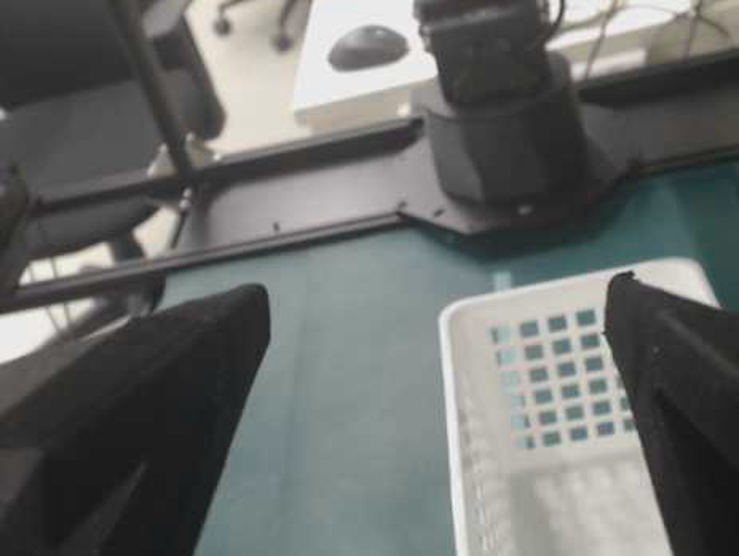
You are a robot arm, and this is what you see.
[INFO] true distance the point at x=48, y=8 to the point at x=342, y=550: 1.6 meters
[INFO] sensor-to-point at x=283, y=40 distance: 3.1 meters
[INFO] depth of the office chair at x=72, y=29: 1.9 meters
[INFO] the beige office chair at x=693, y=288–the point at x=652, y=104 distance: can't see any beige office chair
